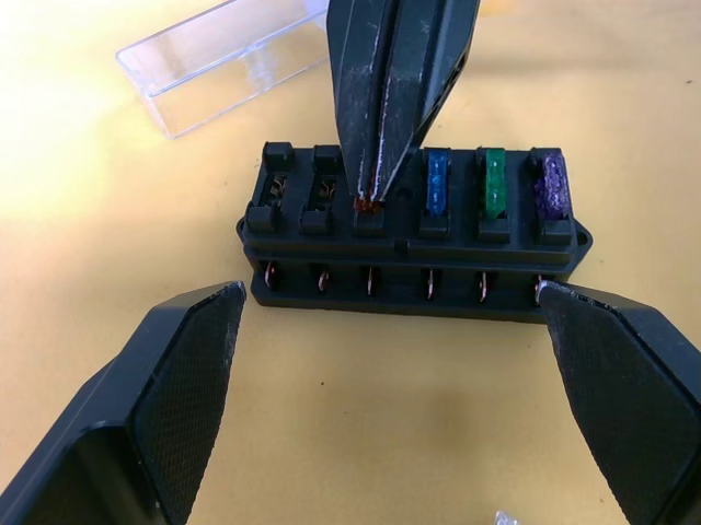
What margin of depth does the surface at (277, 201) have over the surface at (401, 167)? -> My estimate is 0.024 m.
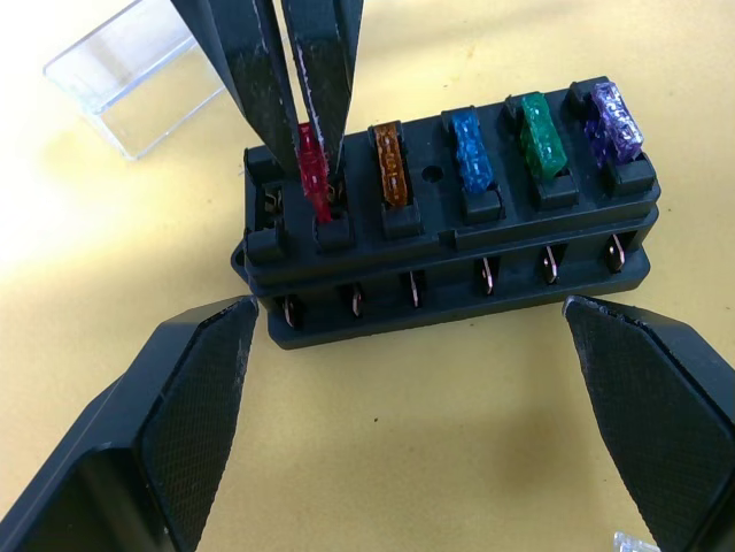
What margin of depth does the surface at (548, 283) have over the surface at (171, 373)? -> My estimate is 0.051 m.
